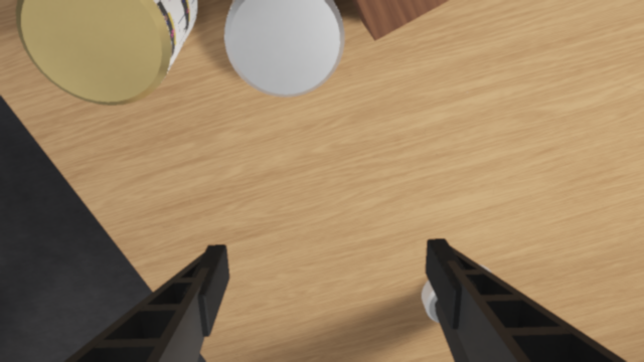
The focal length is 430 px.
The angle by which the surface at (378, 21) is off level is 0 deg.
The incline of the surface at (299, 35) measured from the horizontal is 0 deg.
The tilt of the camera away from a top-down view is 35 deg.
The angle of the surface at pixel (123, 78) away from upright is 90 deg.
